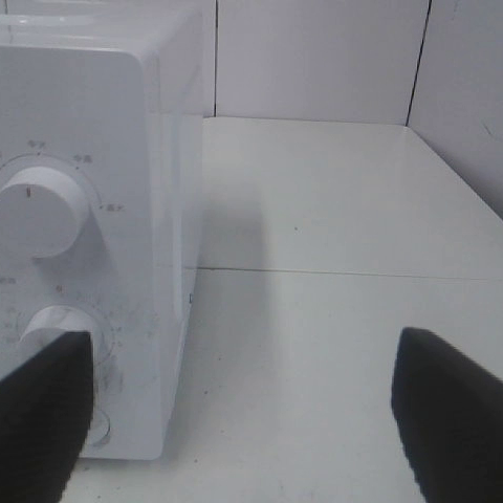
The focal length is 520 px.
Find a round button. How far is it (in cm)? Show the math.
Location: (40, 206)
Edge pixels: (9, 179), (72, 242)
Apparent size = √((72 − 9)² + (242 − 179)²) = 89 px
Real size ≈ 3.6 cm
Distance = focal length × real size ÷ apparent size = 520 × 3.6 ÷ 89 = 21.0 cm
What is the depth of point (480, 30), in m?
0.835
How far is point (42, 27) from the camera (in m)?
0.255
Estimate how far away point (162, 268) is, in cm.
28.0
